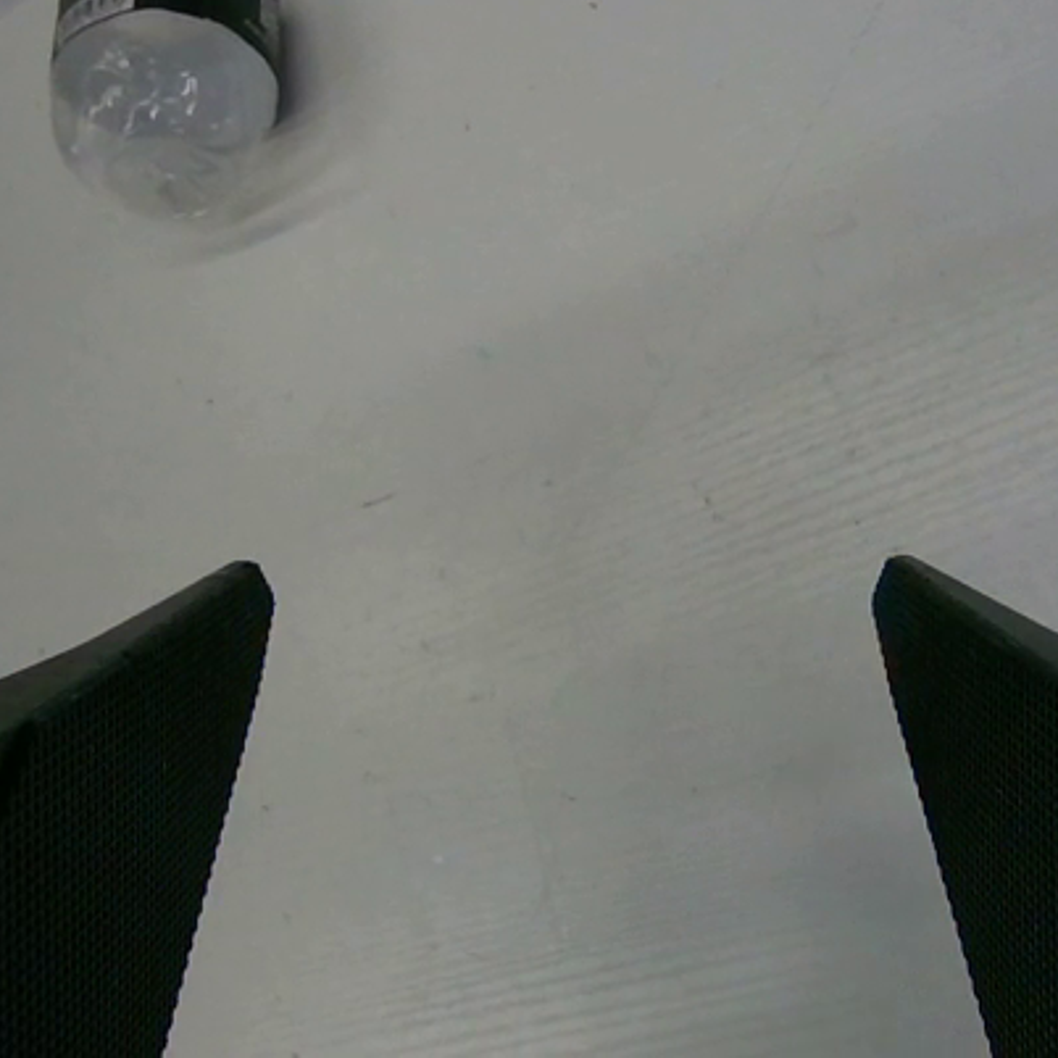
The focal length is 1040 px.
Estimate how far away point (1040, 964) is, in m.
0.098
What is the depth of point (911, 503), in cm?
25.7
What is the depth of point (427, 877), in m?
0.279
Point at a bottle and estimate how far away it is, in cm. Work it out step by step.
Position in the image: (167, 46)
Endpoints: (60, 2), (280, 22)
Apparent size = sqrt((280 - 60)^2 + (22 - 2)^2) = 221 px
True size ≈ 5.9 cm
Depth = focal length * true size / apparent size = 1040 * 5.9 / 221 = 27.8 cm
